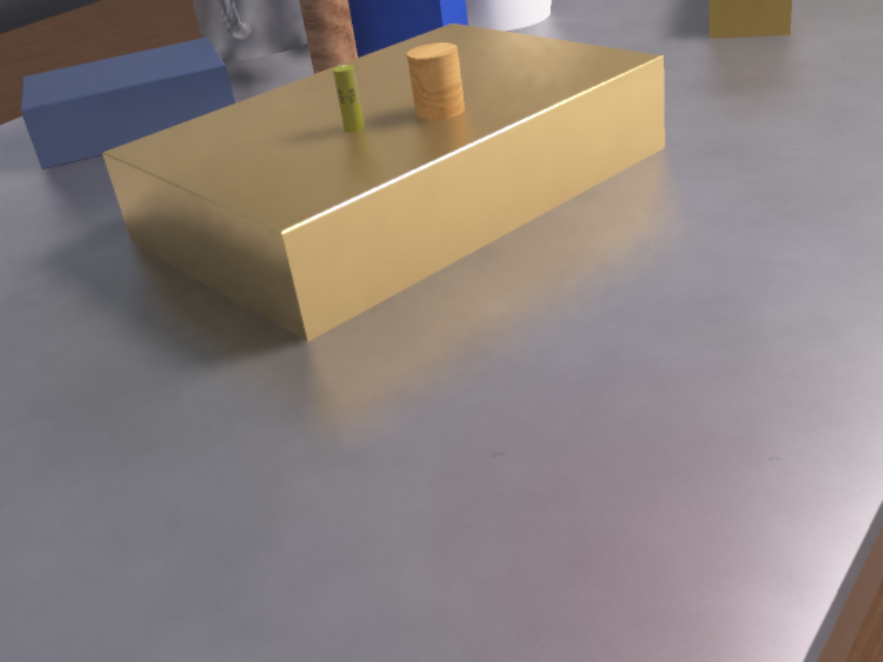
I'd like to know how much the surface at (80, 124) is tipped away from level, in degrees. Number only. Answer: 90
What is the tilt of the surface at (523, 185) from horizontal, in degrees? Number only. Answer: 90
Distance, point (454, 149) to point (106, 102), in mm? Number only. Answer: 249
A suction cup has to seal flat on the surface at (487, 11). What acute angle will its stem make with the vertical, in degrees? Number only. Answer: 83
